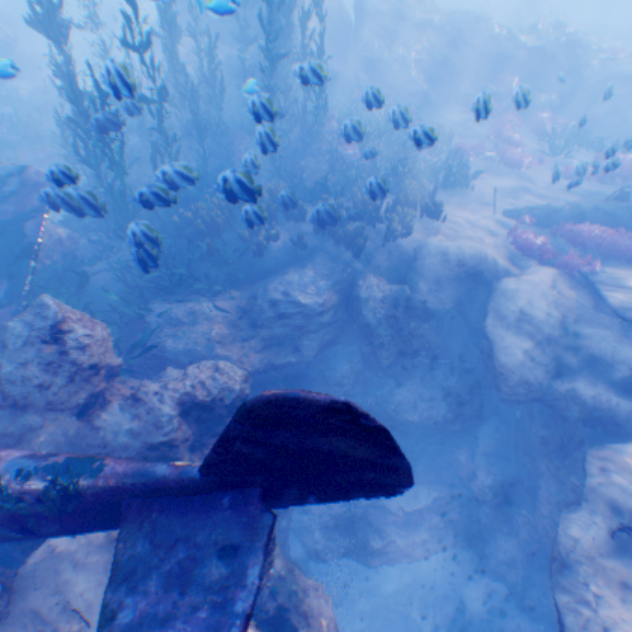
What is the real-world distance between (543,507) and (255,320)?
8177 mm

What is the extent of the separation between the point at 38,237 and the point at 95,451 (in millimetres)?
4848

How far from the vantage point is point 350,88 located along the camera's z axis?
23.0 m

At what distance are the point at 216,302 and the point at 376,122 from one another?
12238mm

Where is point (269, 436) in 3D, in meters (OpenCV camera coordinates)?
(-0.39, 1.07, 4.28)

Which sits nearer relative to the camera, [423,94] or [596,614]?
[596,614]

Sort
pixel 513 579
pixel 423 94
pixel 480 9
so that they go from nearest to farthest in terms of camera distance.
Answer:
pixel 513 579
pixel 423 94
pixel 480 9

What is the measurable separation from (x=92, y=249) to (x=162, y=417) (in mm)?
8021

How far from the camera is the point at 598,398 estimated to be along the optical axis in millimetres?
9801

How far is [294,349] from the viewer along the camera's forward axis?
452 inches

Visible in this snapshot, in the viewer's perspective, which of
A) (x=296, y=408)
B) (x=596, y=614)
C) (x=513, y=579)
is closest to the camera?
(x=296, y=408)

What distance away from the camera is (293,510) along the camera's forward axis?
11577mm

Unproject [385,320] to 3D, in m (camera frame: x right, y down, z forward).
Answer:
(1.79, 0.13, 12.04)

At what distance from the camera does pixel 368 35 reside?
23208 millimetres

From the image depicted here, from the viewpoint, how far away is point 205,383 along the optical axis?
7.69 metres

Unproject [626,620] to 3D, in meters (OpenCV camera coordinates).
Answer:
(4.48, 4.40, 6.36)

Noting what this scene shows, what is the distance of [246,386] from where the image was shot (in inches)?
318

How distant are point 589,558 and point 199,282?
9.52 meters

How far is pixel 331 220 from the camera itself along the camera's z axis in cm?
1093

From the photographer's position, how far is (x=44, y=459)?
5.34m

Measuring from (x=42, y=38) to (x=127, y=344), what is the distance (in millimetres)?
35139

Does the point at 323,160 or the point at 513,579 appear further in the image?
the point at 323,160

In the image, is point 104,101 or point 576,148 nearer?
point 104,101
